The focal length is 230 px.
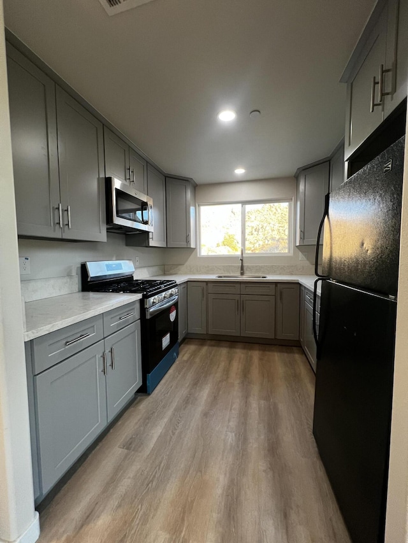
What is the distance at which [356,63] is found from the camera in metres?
1.36

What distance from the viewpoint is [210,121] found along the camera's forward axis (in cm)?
199

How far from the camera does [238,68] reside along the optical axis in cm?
142

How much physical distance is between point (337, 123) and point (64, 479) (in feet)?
10.7

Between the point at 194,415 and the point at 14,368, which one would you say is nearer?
the point at 14,368

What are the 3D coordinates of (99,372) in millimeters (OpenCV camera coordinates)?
(-666, 640, 1434)

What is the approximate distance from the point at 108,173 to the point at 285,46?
5.19 feet

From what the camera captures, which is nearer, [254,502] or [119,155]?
[254,502]

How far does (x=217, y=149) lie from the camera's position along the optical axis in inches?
98.6

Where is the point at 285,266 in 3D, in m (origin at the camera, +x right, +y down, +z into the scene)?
(1.28, -0.08, 3.55)

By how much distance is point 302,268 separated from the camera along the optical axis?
11.4 feet

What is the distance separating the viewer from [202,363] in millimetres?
2615

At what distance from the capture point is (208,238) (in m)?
3.90

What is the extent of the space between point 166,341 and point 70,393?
1193 millimetres

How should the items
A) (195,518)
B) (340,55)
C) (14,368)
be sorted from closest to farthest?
(14,368) < (195,518) < (340,55)

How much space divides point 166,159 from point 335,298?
250 centimetres

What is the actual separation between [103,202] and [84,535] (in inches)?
81.1

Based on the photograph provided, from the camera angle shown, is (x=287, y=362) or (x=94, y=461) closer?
(x=94, y=461)

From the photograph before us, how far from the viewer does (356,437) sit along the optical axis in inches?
36.3

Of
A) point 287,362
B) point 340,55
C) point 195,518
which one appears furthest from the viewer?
point 287,362

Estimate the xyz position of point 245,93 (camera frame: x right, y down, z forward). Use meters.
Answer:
(0.30, -1.29, 1.63)

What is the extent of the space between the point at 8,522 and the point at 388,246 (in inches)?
69.5

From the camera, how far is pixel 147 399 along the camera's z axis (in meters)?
1.95
